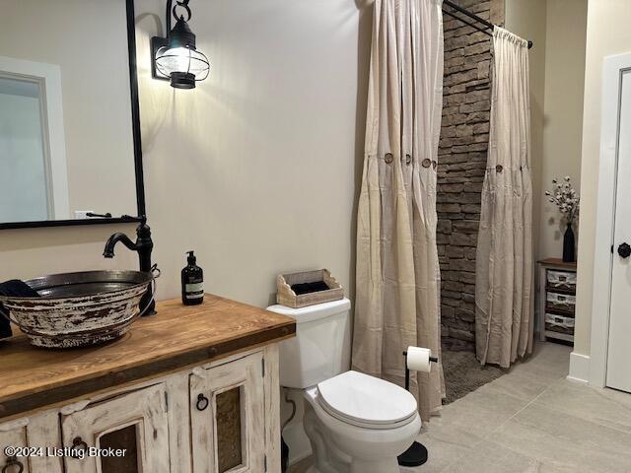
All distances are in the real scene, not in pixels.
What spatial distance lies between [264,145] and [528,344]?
106 inches

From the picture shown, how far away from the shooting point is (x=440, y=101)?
2.56 metres

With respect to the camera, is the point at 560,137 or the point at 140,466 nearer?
the point at 140,466

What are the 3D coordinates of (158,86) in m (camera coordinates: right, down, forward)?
(-0.57, -0.54, 1.64)

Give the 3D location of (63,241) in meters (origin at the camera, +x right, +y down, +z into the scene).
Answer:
(-0.81, 0.02, 1.47)

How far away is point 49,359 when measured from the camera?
1.08 metres

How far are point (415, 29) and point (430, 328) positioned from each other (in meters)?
1.60

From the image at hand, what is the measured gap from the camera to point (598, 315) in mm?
2939

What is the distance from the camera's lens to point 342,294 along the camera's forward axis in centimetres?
211

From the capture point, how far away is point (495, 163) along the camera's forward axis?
125 inches

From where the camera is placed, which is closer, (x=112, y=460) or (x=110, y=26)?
(x=112, y=460)

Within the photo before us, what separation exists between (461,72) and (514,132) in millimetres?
666

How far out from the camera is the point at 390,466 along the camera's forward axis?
5.80ft

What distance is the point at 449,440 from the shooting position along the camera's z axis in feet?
7.68

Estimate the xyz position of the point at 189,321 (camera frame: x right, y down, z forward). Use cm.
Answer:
(-39, 26, 141)

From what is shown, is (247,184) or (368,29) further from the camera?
(368,29)

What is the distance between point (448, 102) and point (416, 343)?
2074 mm

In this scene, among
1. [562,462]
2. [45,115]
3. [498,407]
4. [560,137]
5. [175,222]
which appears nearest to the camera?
[45,115]

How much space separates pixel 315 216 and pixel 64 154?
1.14m

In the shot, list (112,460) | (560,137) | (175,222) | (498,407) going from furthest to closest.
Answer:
(560,137)
(498,407)
(175,222)
(112,460)

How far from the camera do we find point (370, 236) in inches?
92.0

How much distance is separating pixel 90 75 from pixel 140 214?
48cm

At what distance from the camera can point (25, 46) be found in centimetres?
138
